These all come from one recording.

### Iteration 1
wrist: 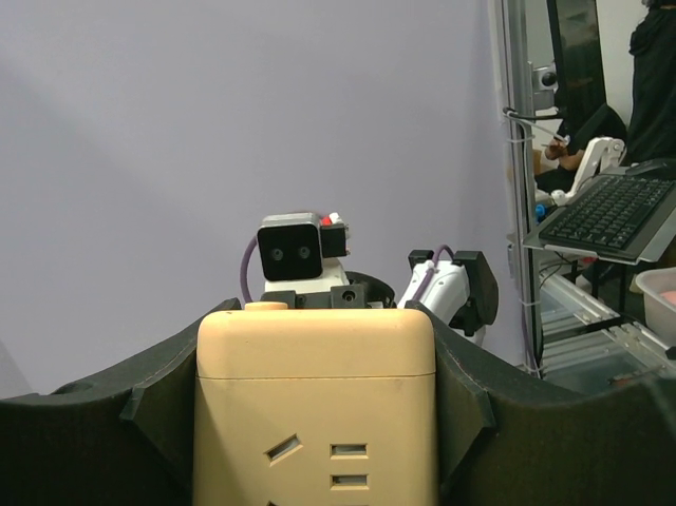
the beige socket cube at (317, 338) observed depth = 0.09 m
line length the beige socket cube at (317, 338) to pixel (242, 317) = 0.02 m
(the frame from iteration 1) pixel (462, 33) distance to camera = 0.66 m

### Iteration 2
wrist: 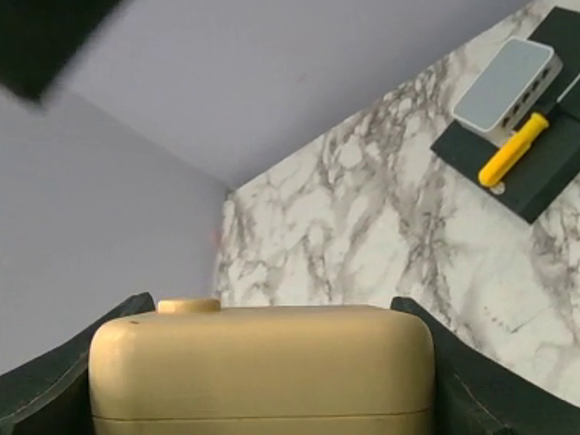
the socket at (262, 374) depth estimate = 0.09 m
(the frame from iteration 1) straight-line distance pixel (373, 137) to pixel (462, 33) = 0.21 m
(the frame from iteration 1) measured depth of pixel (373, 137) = 0.71 m
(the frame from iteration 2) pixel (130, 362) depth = 0.09 m
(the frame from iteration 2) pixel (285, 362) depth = 0.09 m
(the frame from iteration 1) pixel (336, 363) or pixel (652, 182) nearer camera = pixel (336, 363)
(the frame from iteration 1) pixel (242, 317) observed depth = 0.09 m
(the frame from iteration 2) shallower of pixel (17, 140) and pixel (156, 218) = pixel (17, 140)
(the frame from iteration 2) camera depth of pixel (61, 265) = 0.76 m
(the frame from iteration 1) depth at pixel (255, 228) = 0.76 m
